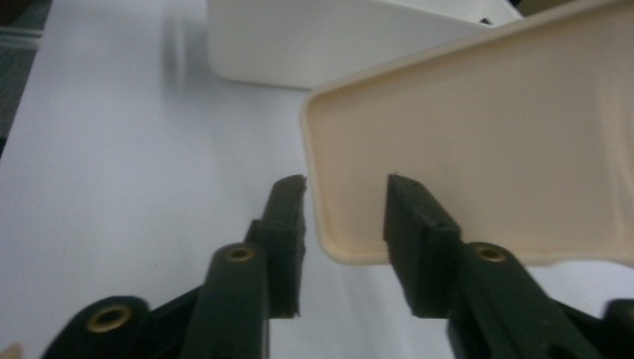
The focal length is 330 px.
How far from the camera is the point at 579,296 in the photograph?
25.9cm

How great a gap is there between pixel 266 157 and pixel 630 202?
196 mm

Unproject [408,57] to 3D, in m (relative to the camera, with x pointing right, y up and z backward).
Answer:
(0.029, 0.038, -0.103)

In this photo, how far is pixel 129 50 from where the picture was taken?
0.257 m

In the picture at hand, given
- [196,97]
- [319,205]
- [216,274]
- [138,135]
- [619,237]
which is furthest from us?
[196,97]

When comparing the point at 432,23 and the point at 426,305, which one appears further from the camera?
the point at 432,23

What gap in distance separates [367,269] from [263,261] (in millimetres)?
161

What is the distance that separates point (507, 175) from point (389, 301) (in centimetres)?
12.4

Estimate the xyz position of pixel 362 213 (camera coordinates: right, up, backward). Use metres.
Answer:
(0.020, -0.015, -0.140)

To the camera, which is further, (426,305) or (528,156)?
(528,156)

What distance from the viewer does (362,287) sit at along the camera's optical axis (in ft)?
0.683

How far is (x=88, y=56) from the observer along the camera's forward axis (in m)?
0.242

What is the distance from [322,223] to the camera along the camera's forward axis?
0.145 m

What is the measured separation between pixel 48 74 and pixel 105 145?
7.4 centimetres

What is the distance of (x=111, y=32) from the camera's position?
262 millimetres

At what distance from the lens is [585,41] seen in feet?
0.341

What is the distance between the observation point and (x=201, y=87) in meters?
0.259

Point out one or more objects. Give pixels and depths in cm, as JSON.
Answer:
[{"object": "phone case", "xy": [485, 150], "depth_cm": 11.9}]
